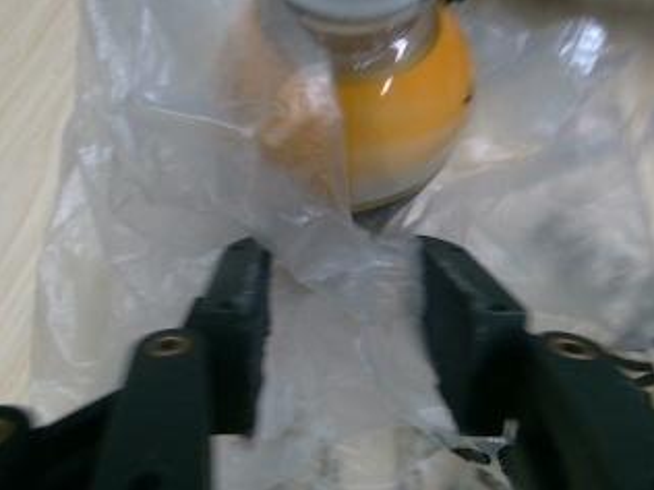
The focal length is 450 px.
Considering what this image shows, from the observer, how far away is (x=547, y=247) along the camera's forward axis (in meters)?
0.21

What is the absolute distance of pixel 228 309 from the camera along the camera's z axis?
7.4 centimetres

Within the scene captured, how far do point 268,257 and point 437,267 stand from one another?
0.04 m

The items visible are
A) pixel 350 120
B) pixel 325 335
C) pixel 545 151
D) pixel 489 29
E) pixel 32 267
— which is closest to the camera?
pixel 350 120

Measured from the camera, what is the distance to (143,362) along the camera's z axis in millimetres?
62

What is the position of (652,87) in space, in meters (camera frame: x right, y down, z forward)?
(0.184, -0.089, 0.262)

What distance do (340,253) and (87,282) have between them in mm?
129

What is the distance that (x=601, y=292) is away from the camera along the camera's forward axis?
0.679ft

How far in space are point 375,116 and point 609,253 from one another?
16.8 centimetres

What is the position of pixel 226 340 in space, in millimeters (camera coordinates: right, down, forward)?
(-17, 16, 73)

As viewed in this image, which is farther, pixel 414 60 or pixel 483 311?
pixel 414 60

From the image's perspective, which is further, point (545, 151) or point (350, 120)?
point (545, 151)

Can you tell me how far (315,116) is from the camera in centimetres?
9.0

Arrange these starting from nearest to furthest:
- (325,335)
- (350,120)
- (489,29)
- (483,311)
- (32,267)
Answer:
(483,311)
(350,120)
(325,335)
(32,267)
(489,29)

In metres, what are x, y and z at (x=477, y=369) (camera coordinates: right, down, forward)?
(0.025, 0.021, 0.076)

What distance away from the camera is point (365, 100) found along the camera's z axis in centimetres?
9.8

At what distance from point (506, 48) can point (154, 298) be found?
0.24 m

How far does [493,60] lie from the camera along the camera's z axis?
0.26 metres

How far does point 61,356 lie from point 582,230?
239 mm

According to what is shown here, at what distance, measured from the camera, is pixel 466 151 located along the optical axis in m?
0.24

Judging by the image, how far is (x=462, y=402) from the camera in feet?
0.26

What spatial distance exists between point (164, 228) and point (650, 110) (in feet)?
0.87

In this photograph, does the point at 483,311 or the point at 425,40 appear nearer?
the point at 483,311
